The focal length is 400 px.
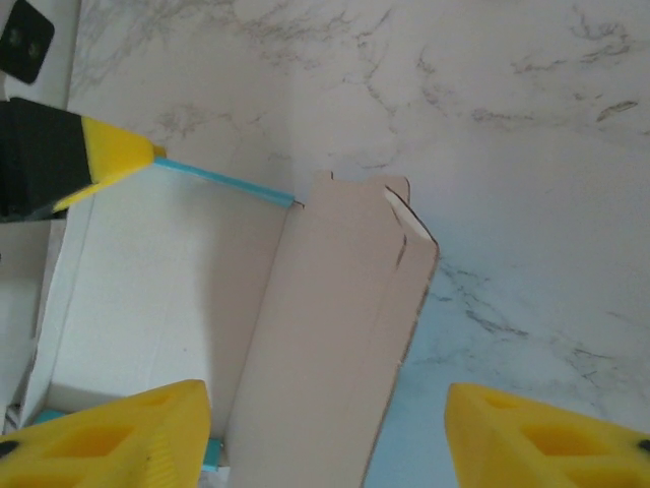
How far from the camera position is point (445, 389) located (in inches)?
8.08

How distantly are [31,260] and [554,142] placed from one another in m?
0.741

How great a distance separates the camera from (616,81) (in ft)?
0.568

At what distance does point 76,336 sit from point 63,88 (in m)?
0.584

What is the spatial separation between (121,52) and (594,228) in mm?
556

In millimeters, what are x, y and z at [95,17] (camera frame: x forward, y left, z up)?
(572, 331, 331)

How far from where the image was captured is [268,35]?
1.067ft

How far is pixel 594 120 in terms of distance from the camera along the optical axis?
0.177 meters

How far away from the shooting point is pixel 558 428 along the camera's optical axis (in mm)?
70

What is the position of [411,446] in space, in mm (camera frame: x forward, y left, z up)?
(213, -47, -107)

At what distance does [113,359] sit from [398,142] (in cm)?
24.0

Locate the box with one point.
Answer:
(335, 325)

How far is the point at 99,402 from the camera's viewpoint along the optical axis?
0.916 feet

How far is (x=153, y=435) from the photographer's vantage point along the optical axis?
66 millimetres

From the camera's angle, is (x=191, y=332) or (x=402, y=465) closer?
(x=402, y=465)

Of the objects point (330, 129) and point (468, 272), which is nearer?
point (468, 272)

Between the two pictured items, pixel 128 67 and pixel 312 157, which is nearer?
pixel 312 157

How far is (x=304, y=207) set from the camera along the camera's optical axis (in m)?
0.268
